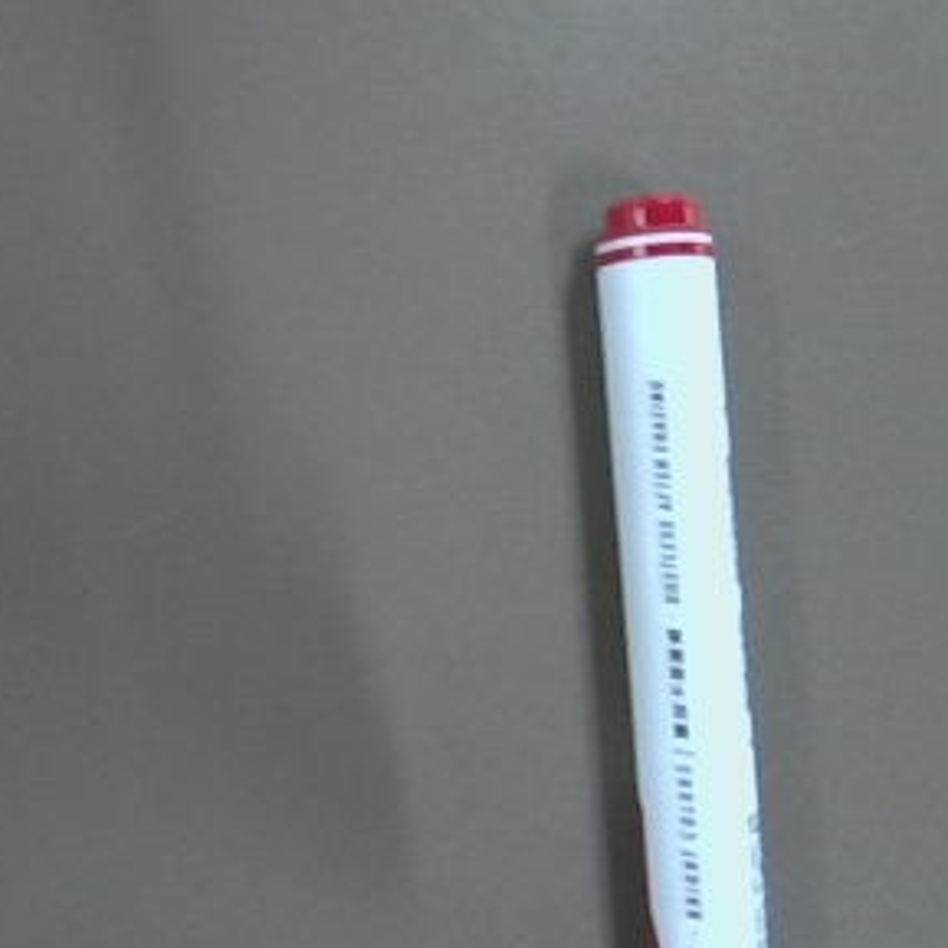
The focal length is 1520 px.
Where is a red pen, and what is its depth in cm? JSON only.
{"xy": [690, 677], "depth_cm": 18.7}
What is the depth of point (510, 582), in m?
0.201
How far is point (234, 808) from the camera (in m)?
0.196
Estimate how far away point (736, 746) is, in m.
0.188
